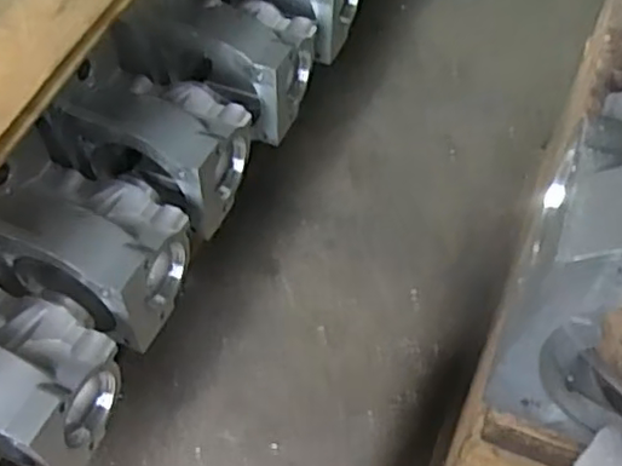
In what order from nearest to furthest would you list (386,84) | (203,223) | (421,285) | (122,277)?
(122,277), (203,223), (421,285), (386,84)

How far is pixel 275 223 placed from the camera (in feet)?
3.627

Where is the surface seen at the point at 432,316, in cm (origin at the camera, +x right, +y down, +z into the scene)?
(16.4, 11.4, 103.6)

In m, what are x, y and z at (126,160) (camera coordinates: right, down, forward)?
(-0.217, -0.085, 0.887)

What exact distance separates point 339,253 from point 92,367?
484 mm

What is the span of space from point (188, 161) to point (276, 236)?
12.58 inches

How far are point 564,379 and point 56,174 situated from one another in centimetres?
57.9

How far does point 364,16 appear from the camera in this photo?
1.353 meters

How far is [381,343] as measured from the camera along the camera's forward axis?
1.011m

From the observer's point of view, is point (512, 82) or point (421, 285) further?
point (512, 82)

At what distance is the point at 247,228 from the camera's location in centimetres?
109.0

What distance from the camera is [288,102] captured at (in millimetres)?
959

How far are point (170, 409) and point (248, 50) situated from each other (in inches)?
17.78

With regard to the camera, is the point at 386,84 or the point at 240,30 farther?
the point at 386,84

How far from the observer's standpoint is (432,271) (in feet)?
3.539

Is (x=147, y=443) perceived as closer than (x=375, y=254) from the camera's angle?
Yes

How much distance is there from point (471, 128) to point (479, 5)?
0.277 meters

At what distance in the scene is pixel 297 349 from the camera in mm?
997

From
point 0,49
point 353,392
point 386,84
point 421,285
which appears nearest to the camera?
point 0,49

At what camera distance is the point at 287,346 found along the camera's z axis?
0.998 metres

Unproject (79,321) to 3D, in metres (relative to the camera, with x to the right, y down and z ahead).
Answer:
(-0.227, 0.086, 0.728)

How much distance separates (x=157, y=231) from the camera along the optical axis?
0.762 meters

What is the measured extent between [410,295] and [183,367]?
325mm
